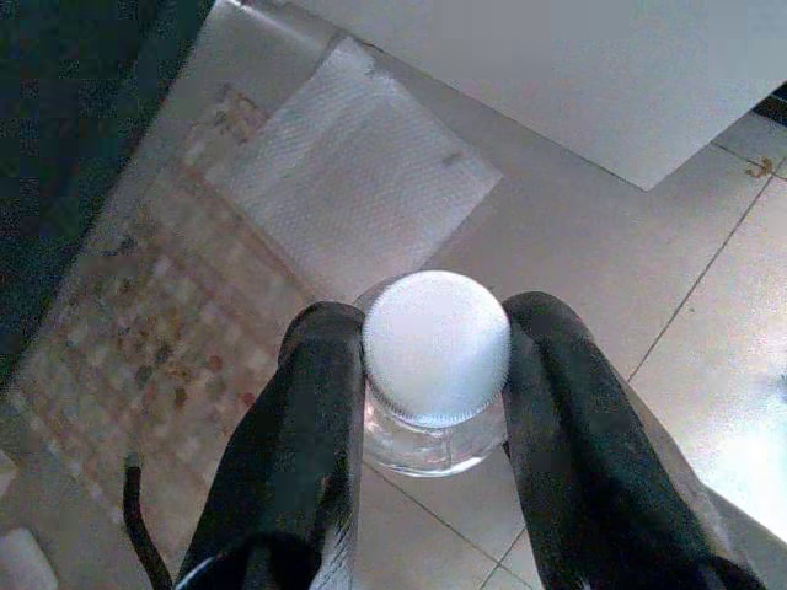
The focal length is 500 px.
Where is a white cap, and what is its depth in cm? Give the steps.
Location: (435, 328)
Edge pixels: (436, 271), (436, 427)
Span in pixels = 427 − 271 = 156 px
Real span ≈ 2.9 cm
Distance = focal length × real span / span in pixels = 500 × 2.9 / 156 = 9.3 cm
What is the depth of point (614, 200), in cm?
61.3
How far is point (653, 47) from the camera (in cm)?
34.9
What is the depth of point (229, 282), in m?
0.722
